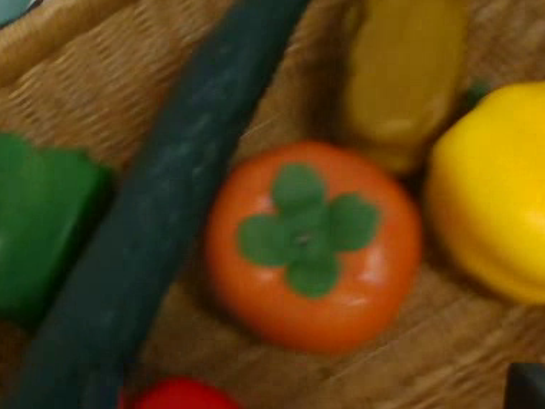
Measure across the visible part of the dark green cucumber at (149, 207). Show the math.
Physical span ≈ 3.5 cm
Edges: (119, 191), (197, 234)
Span in pixels = √((197 - 119)² + (234 - 191)²) = 89 px
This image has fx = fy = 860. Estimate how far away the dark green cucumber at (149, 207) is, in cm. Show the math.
Distance from the camera = focal length × physical span / span in pixels = 860 × 3.5 / 89 = 33.8 cm
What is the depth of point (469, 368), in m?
0.376
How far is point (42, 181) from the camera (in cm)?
35.5
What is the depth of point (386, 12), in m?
0.377
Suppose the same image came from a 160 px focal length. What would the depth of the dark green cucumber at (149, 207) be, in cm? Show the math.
Distance from the camera = focal length × physical span / span in pixels = 160 × 3.5 / 89 = 6.3 cm
